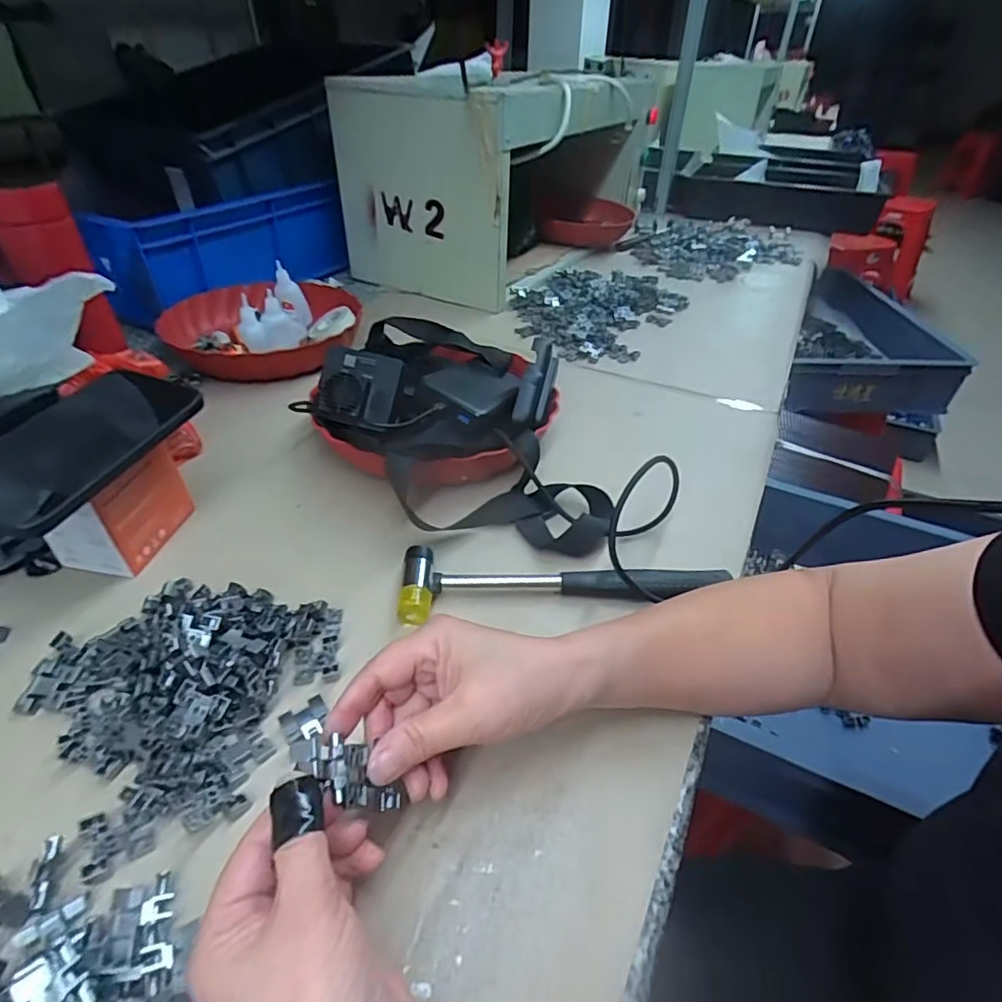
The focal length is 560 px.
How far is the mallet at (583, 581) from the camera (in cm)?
42.7
